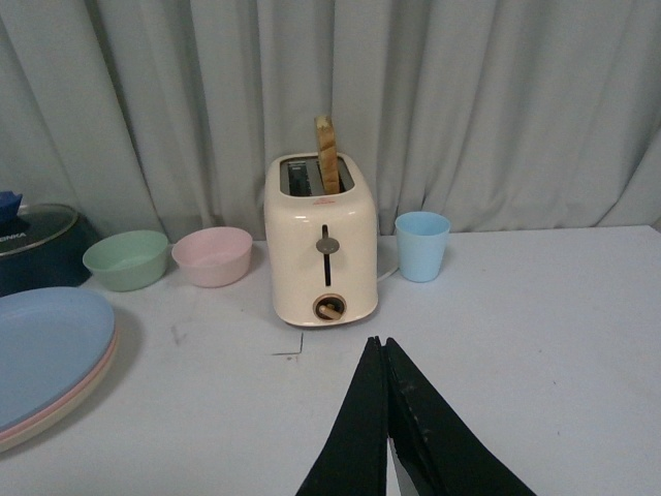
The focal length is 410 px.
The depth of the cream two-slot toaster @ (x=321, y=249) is 42 cm.
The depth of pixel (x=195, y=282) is 59 cm.
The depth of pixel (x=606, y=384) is 43 cm.
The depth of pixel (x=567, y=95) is 58 cm.
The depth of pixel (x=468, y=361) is 47 cm.
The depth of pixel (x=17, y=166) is 62 cm.
